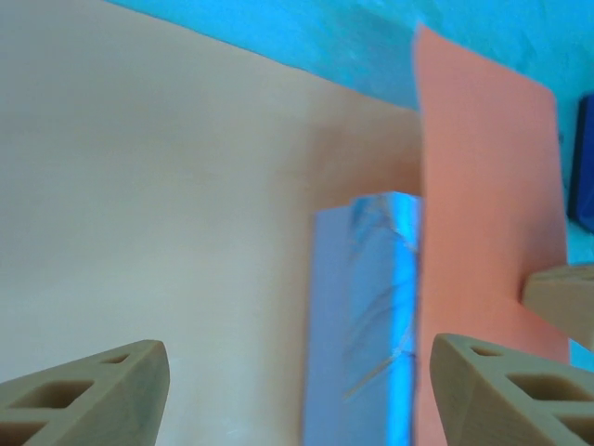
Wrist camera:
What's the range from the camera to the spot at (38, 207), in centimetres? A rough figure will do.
15 centimetres

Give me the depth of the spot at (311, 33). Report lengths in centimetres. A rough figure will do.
22 centimetres

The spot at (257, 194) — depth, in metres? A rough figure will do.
0.20 metres

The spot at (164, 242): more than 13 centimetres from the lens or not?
yep

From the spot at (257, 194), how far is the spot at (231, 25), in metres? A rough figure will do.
0.09 metres

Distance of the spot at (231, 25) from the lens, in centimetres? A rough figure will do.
20 centimetres

